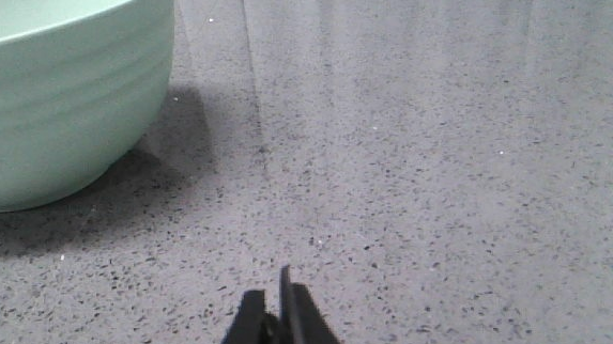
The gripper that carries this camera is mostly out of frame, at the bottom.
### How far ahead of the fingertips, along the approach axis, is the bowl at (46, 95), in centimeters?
10.5 cm

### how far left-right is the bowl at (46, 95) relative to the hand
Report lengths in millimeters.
Left 89 mm

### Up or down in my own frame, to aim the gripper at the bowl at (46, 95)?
Up

